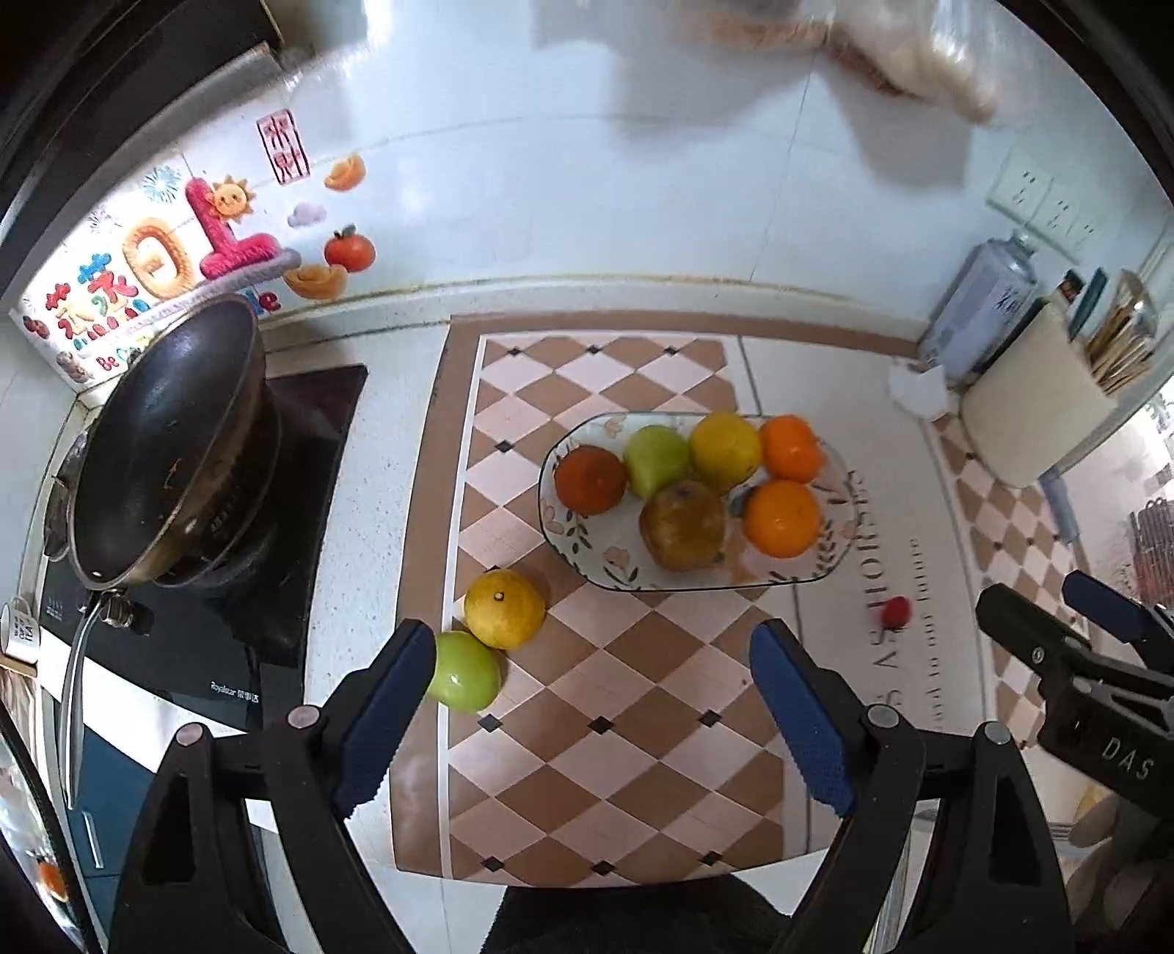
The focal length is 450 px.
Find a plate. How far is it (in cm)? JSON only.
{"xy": [605, 548], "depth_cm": 35.3}
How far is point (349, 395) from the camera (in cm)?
42.9
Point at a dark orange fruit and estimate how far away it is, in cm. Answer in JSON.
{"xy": [588, 478], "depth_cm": 32.6}
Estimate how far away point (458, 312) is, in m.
0.468
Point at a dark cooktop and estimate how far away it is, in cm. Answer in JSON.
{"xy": [221, 654], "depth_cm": 30.4}
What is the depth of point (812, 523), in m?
0.317
